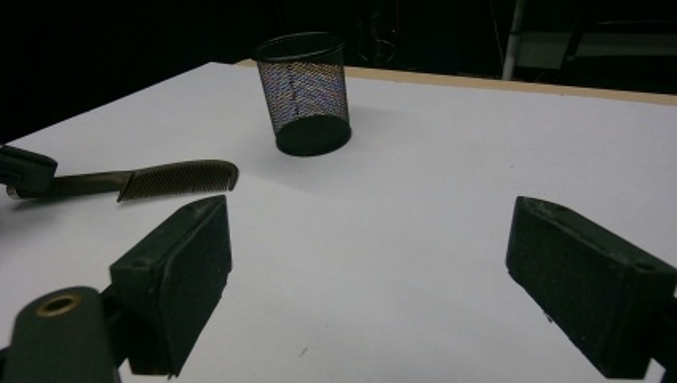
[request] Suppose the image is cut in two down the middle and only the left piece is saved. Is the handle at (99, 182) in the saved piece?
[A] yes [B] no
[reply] A
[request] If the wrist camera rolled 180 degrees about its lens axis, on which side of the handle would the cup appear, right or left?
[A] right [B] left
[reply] B
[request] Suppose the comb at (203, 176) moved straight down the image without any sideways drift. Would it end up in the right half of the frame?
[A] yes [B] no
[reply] B
